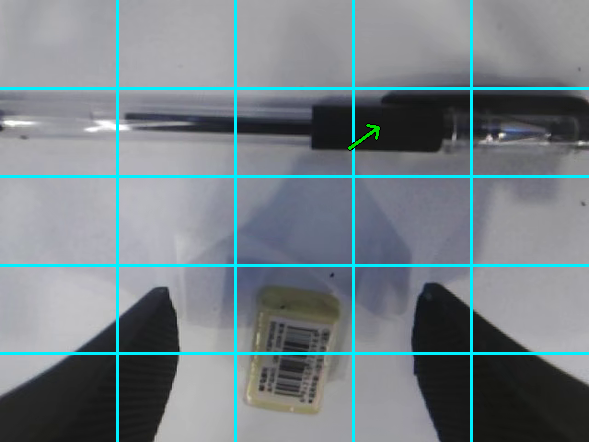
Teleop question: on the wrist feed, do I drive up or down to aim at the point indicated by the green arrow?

up

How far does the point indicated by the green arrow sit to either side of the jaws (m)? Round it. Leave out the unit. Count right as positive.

0.02

